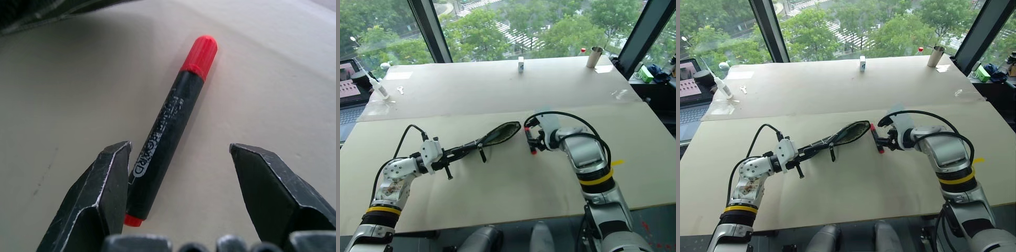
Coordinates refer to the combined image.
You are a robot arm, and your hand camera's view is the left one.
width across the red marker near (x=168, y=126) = 0.7 in.
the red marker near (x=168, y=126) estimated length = 5.3 in.
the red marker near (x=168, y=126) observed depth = 5.0 in.
